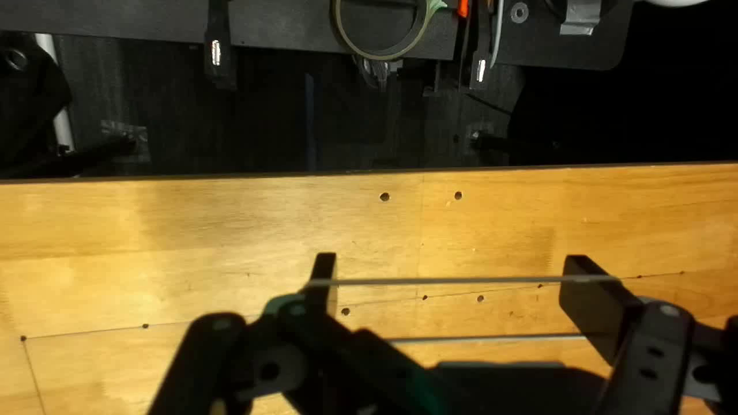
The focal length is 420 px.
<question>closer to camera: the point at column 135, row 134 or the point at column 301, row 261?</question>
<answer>point at column 301, row 261</answer>
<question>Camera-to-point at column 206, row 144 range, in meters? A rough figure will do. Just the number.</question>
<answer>1.17</answer>
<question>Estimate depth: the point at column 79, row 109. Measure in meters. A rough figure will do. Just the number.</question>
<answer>1.09</answer>
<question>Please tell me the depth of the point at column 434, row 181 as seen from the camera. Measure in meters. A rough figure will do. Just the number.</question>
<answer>0.43</answer>
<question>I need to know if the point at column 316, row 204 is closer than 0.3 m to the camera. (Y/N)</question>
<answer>N</answer>
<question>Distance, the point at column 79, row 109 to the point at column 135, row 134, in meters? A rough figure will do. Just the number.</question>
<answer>0.14</answer>
